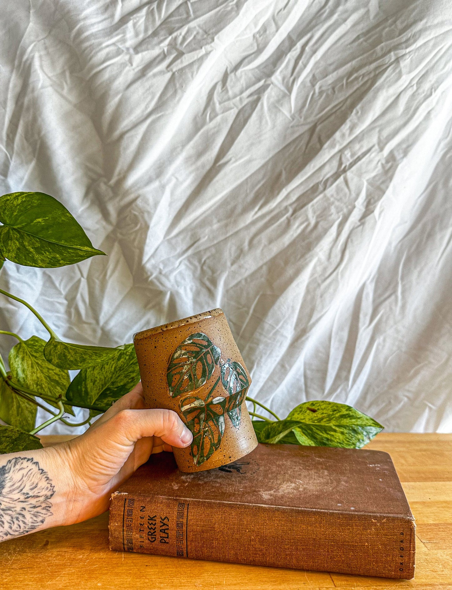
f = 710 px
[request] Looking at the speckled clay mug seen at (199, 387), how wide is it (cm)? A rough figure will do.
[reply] 8 cm
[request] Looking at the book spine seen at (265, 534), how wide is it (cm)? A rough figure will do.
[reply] 4 cm
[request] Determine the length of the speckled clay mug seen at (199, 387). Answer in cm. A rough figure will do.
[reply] 11 cm
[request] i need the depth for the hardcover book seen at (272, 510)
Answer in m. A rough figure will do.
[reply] 0.49 m
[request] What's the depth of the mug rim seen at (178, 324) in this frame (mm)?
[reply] 519 mm
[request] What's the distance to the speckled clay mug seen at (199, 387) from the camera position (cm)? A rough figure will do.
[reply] 52 cm
